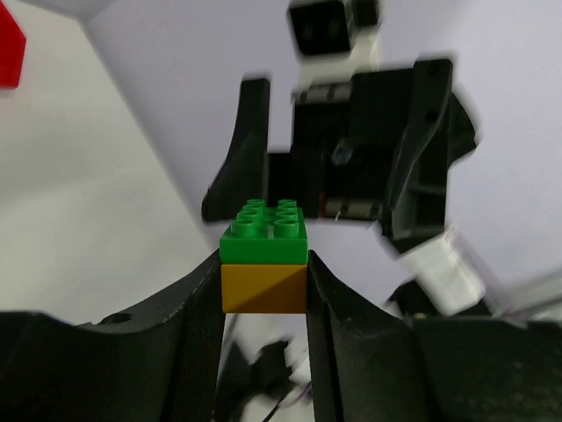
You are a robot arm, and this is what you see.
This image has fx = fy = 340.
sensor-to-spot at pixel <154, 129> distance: 73.1 cm
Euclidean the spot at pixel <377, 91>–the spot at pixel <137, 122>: 59.6 cm
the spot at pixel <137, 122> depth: 68.3 cm
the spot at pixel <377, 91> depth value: 20.9 cm
